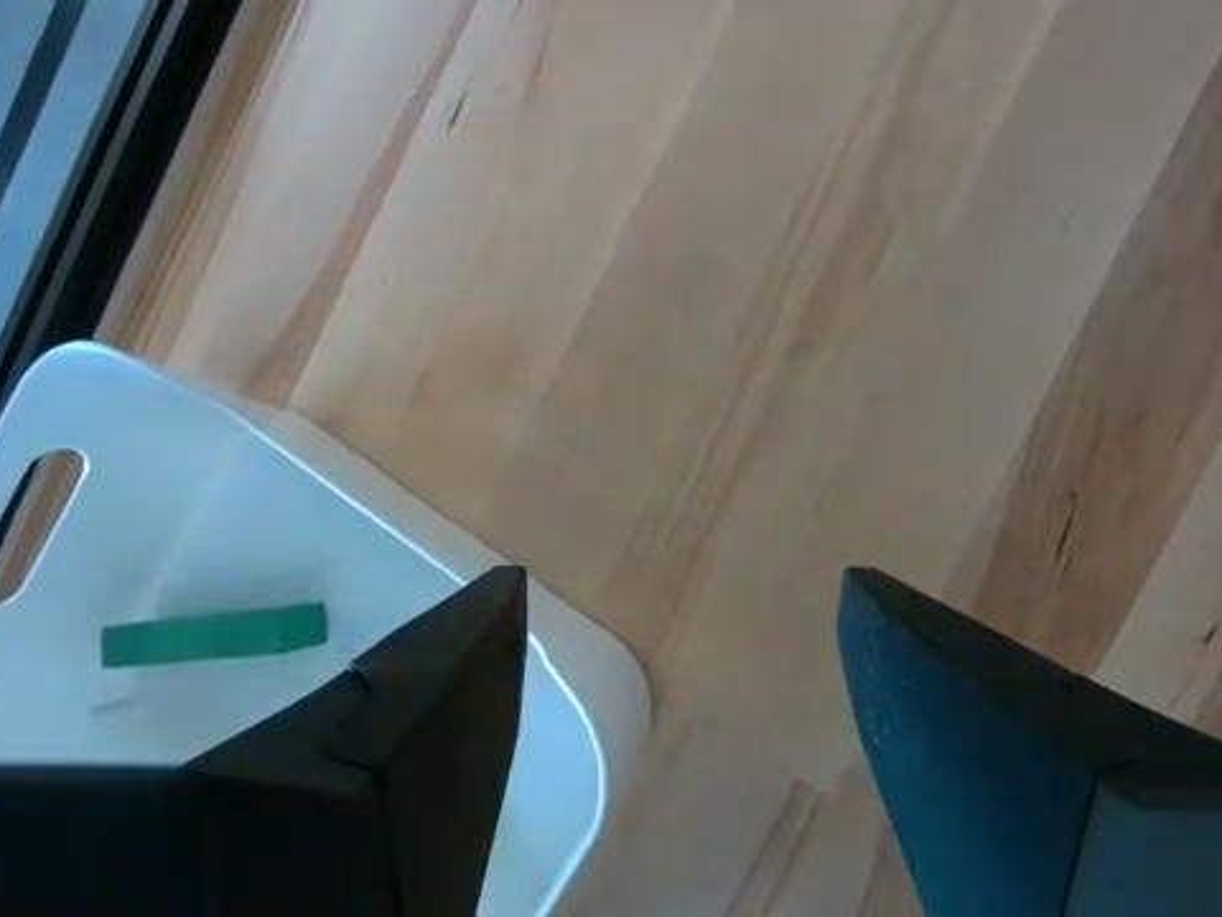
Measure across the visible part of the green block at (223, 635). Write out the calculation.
Actual span ≈ 7.6 cm
Edges: (99, 650), (327, 624)
Span in the image = √((327 - 99)² + (650 - 624)²) = 229 px
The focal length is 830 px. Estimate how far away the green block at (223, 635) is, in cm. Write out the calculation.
Distance from the camera = focal length × actual span / span in the image = 830 × 7.6 / 229 = 27.5 cm
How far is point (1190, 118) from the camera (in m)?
0.22
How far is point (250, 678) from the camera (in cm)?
28.6
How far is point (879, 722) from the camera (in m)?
0.09
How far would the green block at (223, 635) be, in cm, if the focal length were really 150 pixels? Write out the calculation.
Distance from the camera = focal length × actual span / span in the image = 150 × 7.6 / 229 = 5.0 cm
